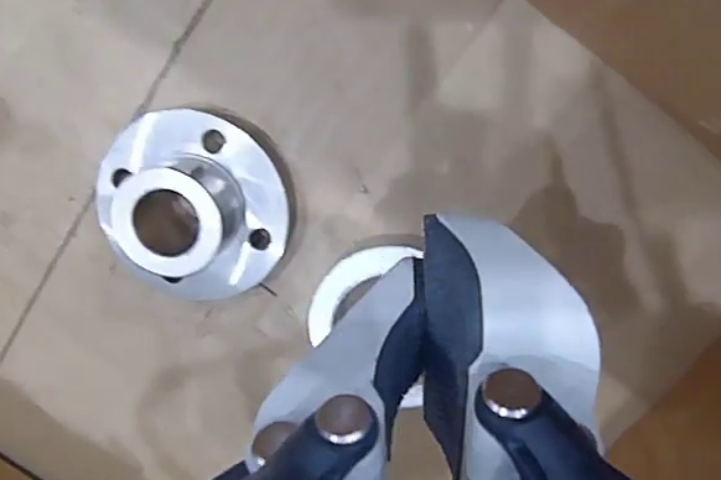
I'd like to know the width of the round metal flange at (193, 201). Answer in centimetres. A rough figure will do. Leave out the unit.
6

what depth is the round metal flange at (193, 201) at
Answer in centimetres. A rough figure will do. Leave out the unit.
16

